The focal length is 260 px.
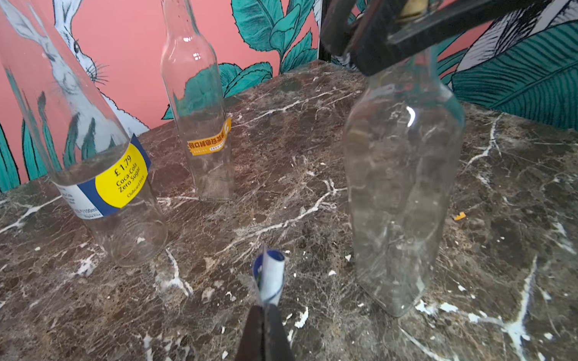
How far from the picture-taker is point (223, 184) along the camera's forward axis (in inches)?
13.79

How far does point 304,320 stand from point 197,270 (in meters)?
0.129

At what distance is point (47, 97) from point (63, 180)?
0.218 ft

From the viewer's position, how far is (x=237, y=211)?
35.9cm

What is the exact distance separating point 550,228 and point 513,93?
364 millimetres

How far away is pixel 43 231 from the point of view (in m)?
0.326

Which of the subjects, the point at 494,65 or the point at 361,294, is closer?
the point at 361,294

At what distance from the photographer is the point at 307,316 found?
0.262 metres

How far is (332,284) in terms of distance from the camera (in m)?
0.286

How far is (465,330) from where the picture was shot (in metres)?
0.259

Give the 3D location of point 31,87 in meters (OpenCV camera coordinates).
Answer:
(-0.189, -0.064, 0.168)

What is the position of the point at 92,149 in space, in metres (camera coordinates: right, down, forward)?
(-0.168, -0.025, 0.204)

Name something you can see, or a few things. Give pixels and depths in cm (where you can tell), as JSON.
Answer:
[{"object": "clear bottle", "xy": [401, 187]}, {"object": "Coca-Cola-labelled bottle", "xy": [89, 140], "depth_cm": 20.1}, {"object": "orange-labelled bottle", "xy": [199, 79], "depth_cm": 26.0}]

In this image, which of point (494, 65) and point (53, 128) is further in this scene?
point (494, 65)

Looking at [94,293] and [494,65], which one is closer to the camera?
[94,293]

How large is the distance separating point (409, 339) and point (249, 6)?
0.666 meters

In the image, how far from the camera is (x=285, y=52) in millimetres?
742

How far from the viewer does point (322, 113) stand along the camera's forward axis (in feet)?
1.812
